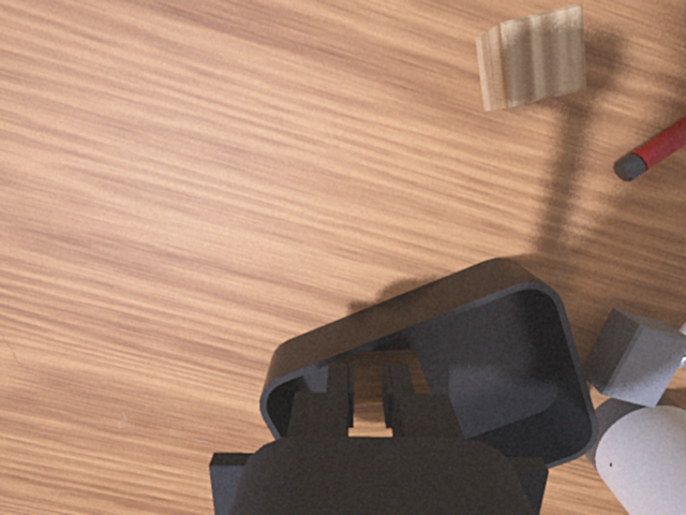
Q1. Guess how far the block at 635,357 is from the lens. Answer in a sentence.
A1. The estimated depth of the block at 635,357 from the camera is 206 mm.

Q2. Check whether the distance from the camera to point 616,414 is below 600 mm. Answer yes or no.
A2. Yes.

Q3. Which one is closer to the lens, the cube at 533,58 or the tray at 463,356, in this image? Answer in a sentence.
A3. Of the tray at 463,356 and the cube at 533,58, the one nearer the lens is the cube.

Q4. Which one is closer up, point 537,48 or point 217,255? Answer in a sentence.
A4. Of the two, point 537,48 and point 217,255, the one nearest the camera is point 537,48.

